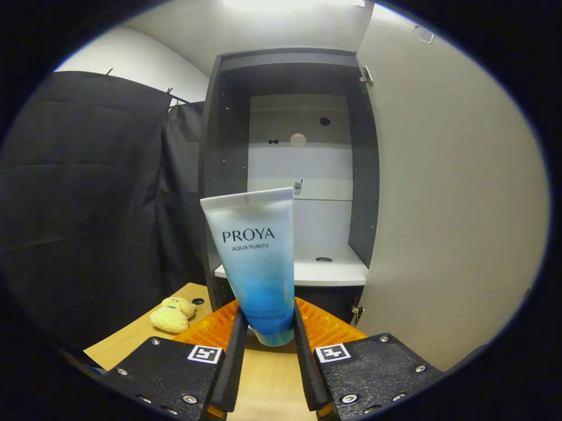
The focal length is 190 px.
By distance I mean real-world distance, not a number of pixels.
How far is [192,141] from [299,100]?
603 millimetres

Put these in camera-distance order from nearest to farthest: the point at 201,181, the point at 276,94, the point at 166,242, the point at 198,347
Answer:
the point at 198,347, the point at 201,181, the point at 276,94, the point at 166,242

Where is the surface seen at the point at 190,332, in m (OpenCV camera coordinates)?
(-0.052, 0.081, 0.080)

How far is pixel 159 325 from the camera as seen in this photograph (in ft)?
1.277

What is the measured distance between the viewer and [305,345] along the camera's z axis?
0.240 ft

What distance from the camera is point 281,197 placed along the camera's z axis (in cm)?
9.0

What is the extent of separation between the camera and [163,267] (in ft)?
2.906

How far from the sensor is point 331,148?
0.609 metres

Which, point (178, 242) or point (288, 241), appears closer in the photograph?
point (288, 241)

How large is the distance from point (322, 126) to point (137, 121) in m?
0.923

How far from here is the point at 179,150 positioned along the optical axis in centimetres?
87.0

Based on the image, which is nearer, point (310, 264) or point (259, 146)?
point (310, 264)

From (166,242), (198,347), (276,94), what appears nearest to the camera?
(198,347)

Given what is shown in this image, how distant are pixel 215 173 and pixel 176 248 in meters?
0.696

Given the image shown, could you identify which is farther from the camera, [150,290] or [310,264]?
[150,290]

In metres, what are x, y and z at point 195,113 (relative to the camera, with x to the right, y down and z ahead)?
(-0.482, -0.646, 0.892)

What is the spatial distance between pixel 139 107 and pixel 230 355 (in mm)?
1205

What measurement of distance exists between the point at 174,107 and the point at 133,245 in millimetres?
948

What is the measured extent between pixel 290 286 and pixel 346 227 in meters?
0.577

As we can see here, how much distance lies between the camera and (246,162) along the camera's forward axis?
62.0 cm

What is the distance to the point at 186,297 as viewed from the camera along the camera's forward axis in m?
0.649

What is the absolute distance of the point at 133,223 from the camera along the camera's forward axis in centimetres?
74.0

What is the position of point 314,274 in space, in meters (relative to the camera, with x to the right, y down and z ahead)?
(0.072, 0.157, 0.387)
